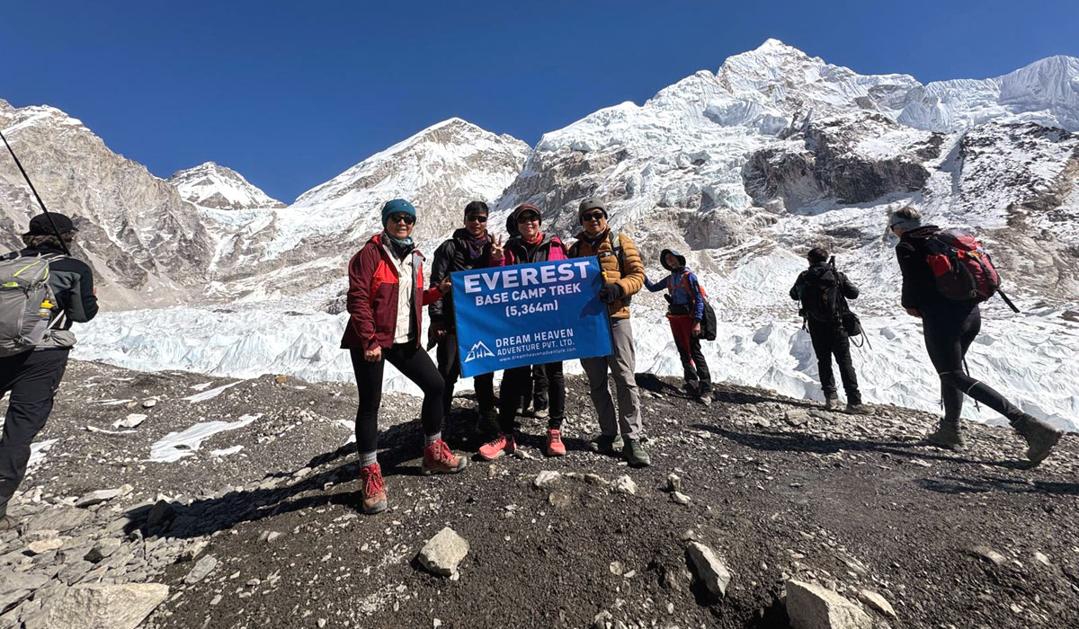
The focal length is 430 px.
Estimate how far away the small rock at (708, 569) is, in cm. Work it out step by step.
Endpoints: (688, 541), (726, 594)
True size: about 32.4 cm
Apparent size = sqrt((726 - 688)^2 + (594 - 541)^2) = 65 px
Depth = focal length * true size / apparent size = 430 * 32.4 / 65 = 214.3 cm
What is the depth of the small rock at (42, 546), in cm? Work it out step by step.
Endpoints: (26, 549), (63, 542)
True size: about 26.7 cm
Apparent size = sqrt((63 - 26)^2 + (549 - 542)^2) = 38 px
Depth = focal length * true size / apparent size = 430 * 26.7 / 38 = 302.1 cm
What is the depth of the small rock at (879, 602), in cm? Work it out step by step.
Endpoints: (857, 592), (896, 614)
True size: about 20.4 cm
Apparent size = sqrt((896 - 857)^2 + (614 - 592)^2) = 45 px
Depth = focal length * true size / apparent size = 430 * 20.4 / 45 = 194.9 cm
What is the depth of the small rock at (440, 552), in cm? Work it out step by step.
Endpoints: (456, 531), (427, 571)
True size: about 27.6 cm
Apparent size = sqrt((456 - 427)^2 + (571 - 531)^2) = 49 px
Depth = focal length * true size / apparent size = 430 * 27.6 / 49 = 242.2 cm
